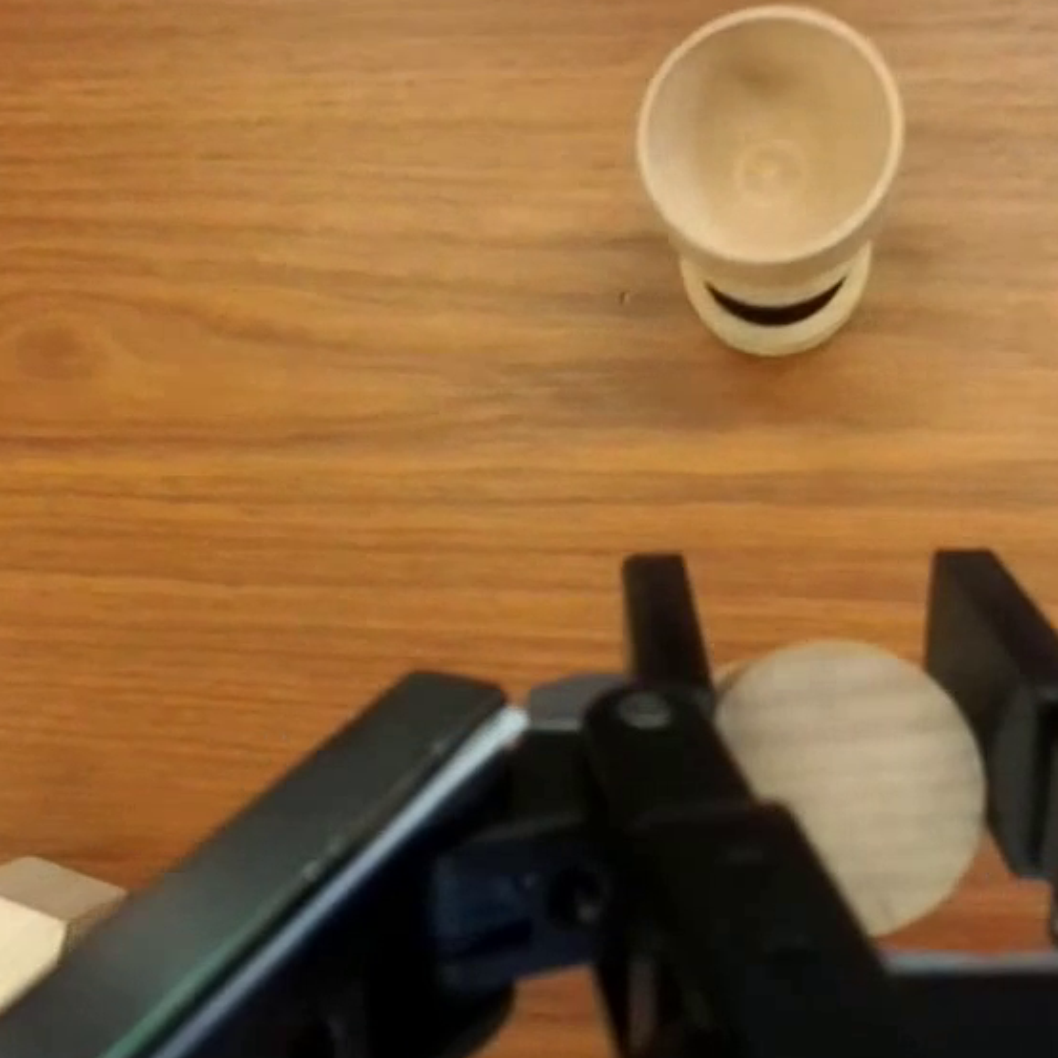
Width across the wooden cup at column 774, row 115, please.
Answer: Approximately 4 cm
